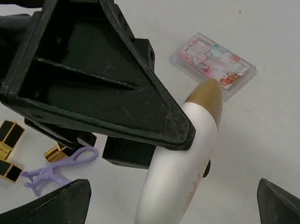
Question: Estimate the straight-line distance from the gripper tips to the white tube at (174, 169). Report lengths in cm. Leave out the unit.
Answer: 1.5

